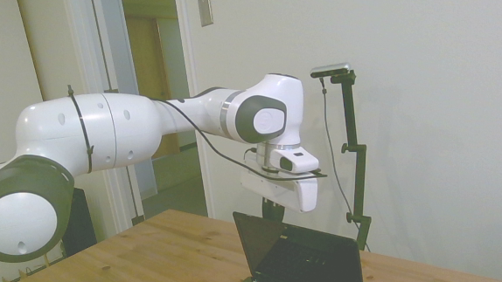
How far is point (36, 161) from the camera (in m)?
0.395
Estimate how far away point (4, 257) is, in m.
0.363
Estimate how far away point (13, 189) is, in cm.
36.1
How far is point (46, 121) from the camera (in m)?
0.422
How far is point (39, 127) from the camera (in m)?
0.418
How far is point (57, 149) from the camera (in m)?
0.426
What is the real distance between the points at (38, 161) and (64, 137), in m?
0.045
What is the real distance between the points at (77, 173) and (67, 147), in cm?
4.2
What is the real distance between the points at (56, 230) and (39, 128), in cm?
12.7
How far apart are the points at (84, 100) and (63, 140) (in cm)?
6.2
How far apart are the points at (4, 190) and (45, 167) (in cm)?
5.3
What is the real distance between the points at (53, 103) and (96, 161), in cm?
8.9
